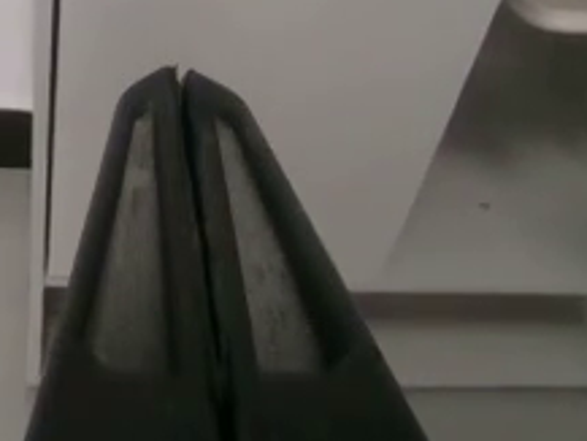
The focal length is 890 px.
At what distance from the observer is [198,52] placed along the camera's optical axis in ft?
1.492

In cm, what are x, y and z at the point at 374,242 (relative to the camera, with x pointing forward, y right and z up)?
(60.1, 5.0, -1.3)

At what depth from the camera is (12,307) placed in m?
0.691

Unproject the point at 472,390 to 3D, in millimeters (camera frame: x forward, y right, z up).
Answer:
(785, 142, -139)

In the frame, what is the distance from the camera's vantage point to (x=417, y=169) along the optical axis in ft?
1.831

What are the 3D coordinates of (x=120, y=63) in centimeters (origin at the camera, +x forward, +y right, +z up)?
(44.8, -9.0, 8.2)

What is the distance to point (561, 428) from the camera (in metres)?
0.781

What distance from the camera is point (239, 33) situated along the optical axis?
0.453 meters

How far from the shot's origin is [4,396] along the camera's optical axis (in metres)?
0.648

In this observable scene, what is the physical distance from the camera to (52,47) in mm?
430

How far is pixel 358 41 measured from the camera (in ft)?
1.564

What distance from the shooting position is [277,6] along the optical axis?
0.446 metres
